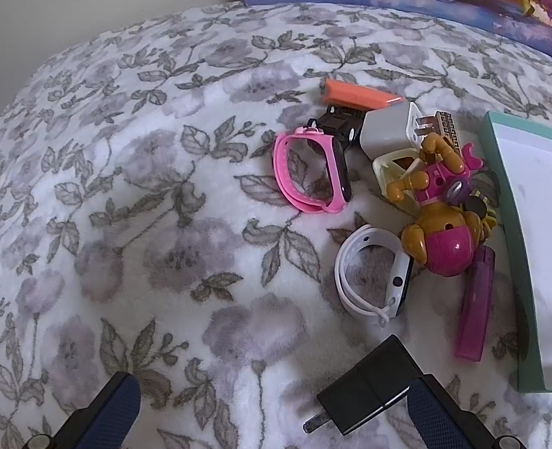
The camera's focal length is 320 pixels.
[request] Given point (305, 330) and the orange bar at (360, 94), return the one farther from the camera. Answer in a sentence.
[reply] In terms of distance to the camera, between point (305, 330) and the orange bar at (360, 94) the larger belongs to the orange bar at (360, 94).
[request] Given the purple bar at (475, 308) and the pink watch at (310, 170), return the one farther from the camera. Answer in a sentence.
[reply] In terms of distance to the camera, between the purple bar at (475, 308) and the pink watch at (310, 170) the larger belongs to the pink watch.
[request] Given the white watch at (373, 277) and the floral blanket at (108, 225), return the one farther from the camera. Answer in a sentence.
[reply] In terms of distance to the camera, between the white watch at (373, 277) and the floral blanket at (108, 225) the larger belongs to the floral blanket.
[request] Given the white plug adapter at (388, 131) and the black charger at (363, 395), return the one farther from the camera. Answer in a sentence.
[reply] In terms of distance to the camera, between the white plug adapter at (388, 131) and the black charger at (363, 395) the larger belongs to the white plug adapter.
[request] Given the teal tray at (507, 204) and point (352, 81), return the one farther from the camera. Answer in a sentence.
[reply] In terms of distance to the camera, between the teal tray at (507, 204) and point (352, 81) the larger belongs to point (352, 81).
[request] Given point (537, 231) and point (173, 144), return the one farther from the camera. Answer in a sentence.
[reply] In terms of distance to the camera, between point (537, 231) and point (173, 144) the larger belongs to point (173, 144).
[request] I need the actual distance from the purple bar at (475, 308) to the white plug adapter at (388, 131), not the on-screen one. Answer in a sentence.
[reply] The straight-line distance between the purple bar at (475, 308) and the white plug adapter at (388, 131) is 138 millimeters.
